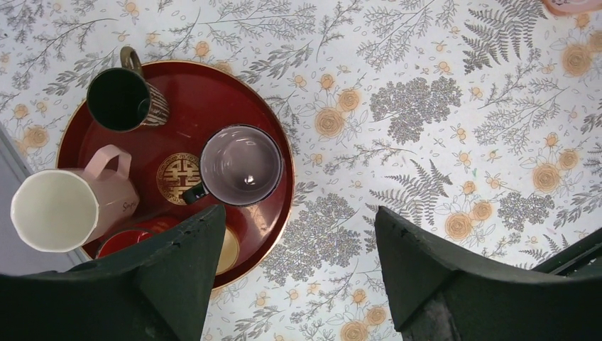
Give me the position of the round gold emblem, taking the gripper's closed fingertip point as the reference, in cm along the camera axes (x right, y down, z forward). -16.5, -1.8, 26.2
Find the displacement vector from the gripper fingertips to the greyish-mauve mug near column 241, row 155, in cm, with components along the camera axes, x right, y down, z forward. -7.8, -4.2, 25.2
Could you estimate how far the dark cup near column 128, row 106 is from the gripper's fingertips in each direction? Please give signed x, y, z in cm, where the axes are x right, y down, z forward. -21.0, -10.0, 22.1
